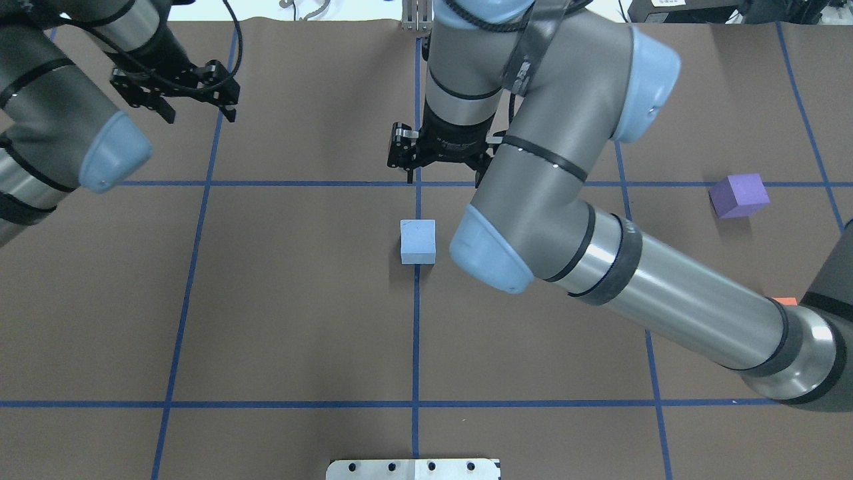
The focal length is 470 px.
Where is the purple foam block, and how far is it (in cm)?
(736, 195), 83.5 cm
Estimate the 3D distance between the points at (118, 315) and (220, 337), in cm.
18.1
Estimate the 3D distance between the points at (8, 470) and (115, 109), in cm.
63.8
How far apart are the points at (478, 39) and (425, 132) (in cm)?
16.3
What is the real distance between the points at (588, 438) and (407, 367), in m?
0.309
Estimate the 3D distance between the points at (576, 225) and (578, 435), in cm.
51.1
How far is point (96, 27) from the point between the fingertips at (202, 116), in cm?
21.3
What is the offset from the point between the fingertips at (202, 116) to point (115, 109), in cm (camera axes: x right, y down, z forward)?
2.6, 5.4, -22.7
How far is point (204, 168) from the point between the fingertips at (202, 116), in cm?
24.5
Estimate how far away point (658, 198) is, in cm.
89.4
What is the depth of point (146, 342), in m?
0.789
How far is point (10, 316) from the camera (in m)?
0.793
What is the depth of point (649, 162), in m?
0.926
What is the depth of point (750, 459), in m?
0.736
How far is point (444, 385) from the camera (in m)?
0.767
